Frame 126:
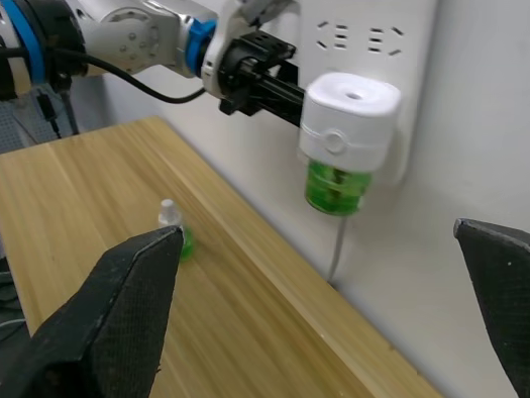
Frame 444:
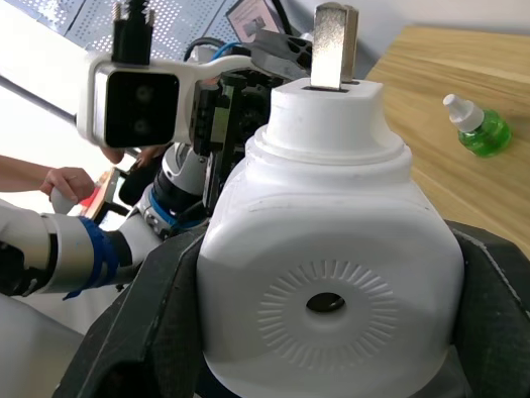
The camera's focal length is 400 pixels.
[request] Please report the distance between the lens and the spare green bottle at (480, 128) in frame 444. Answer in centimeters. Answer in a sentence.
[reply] That's 37.5 centimeters.
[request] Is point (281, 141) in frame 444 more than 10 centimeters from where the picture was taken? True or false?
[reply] false
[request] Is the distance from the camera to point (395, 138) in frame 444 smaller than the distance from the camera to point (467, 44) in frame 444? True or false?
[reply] true
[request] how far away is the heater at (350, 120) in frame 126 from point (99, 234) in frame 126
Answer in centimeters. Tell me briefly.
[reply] About 38.2 centimeters, straight-line.
